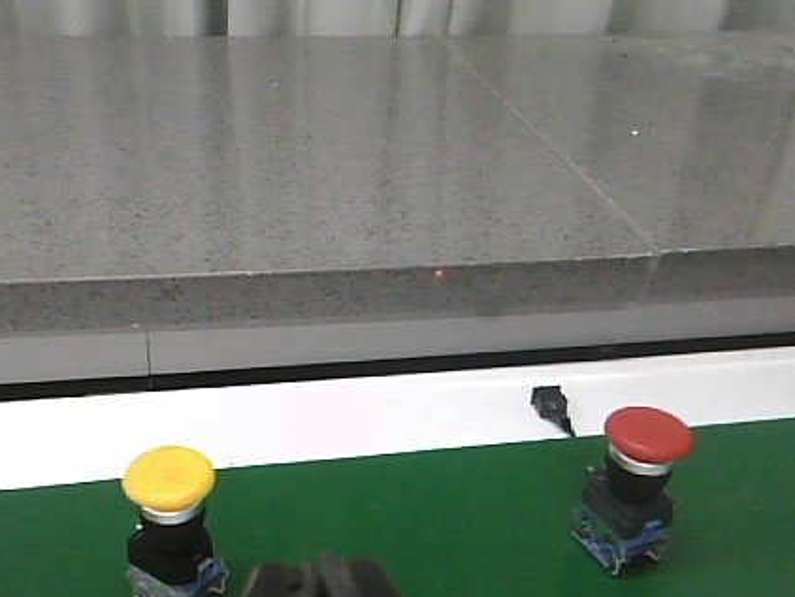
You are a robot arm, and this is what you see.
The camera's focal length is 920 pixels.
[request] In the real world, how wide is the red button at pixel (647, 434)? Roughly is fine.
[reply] 37mm
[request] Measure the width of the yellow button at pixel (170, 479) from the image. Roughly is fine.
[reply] 36mm
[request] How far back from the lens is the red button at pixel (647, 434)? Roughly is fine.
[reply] 411mm
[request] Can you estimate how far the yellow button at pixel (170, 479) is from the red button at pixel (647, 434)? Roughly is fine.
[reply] 210mm
